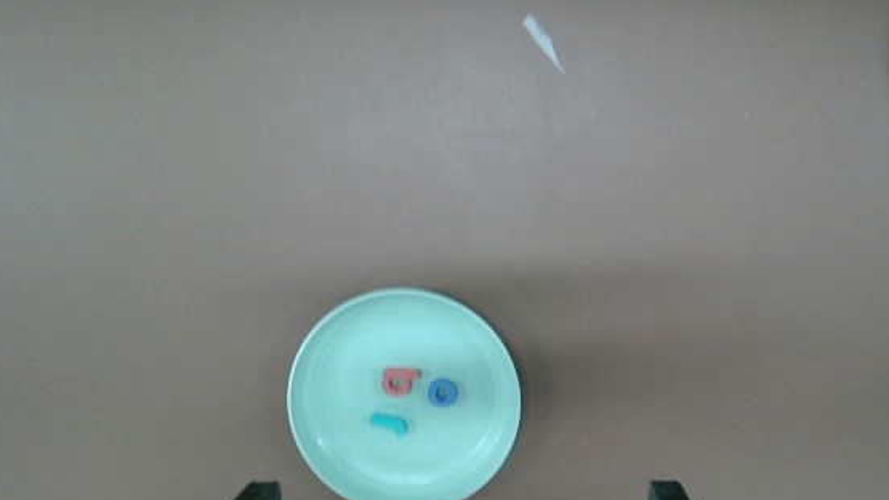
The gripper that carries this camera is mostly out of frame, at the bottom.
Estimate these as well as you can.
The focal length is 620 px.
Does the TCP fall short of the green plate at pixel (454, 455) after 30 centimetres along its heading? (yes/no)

Yes

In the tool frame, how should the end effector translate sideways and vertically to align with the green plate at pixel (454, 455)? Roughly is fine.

Move 4 centimetres to the left and 15 centimetres down.

